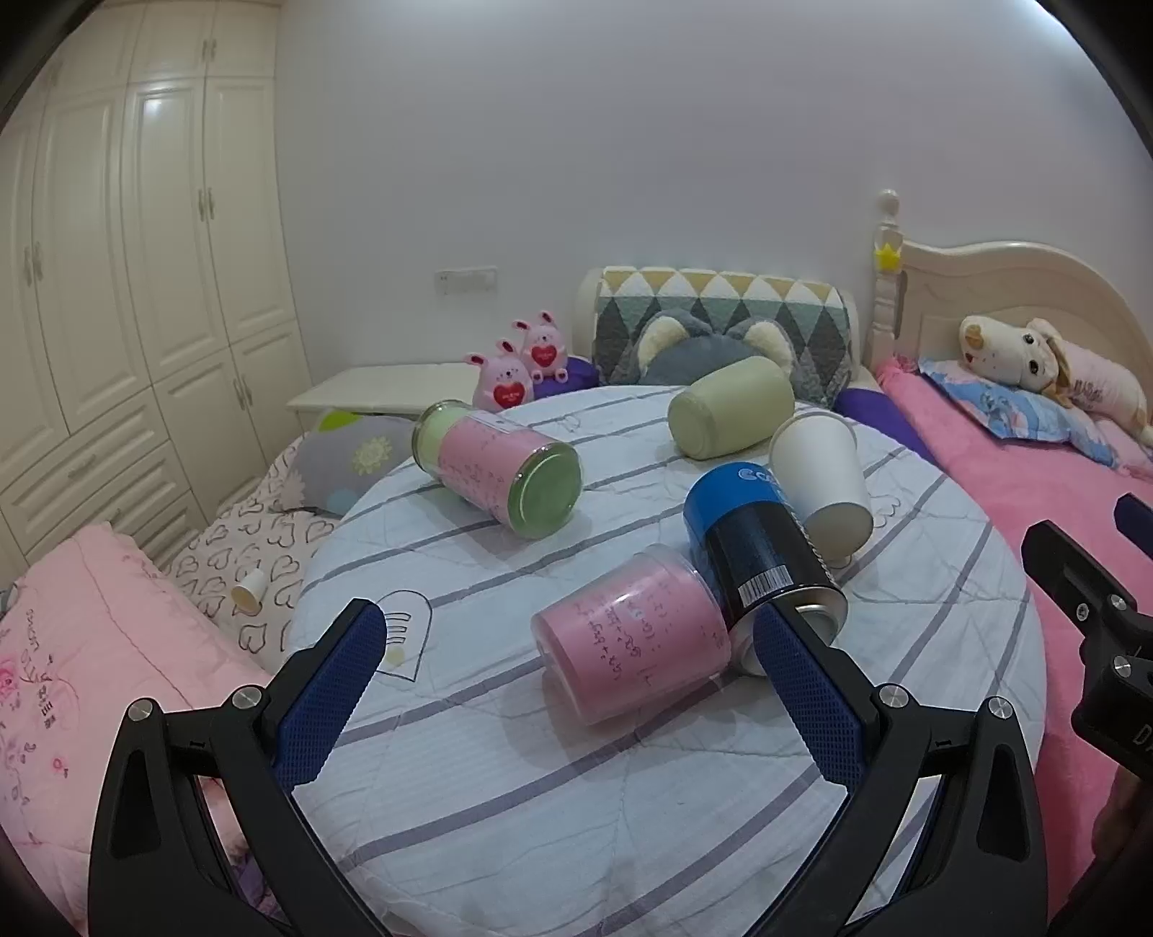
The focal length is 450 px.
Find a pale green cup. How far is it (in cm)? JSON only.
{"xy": [728, 408], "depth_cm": 34.4}
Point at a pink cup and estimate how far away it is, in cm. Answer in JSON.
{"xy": [635, 642], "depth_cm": 15.9}
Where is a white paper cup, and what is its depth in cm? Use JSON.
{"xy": [822, 476], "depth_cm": 24.1}
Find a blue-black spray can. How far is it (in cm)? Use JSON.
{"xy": [757, 548], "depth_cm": 18.9}
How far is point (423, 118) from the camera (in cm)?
105.5
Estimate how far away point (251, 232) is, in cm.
129.5
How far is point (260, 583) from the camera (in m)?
0.821
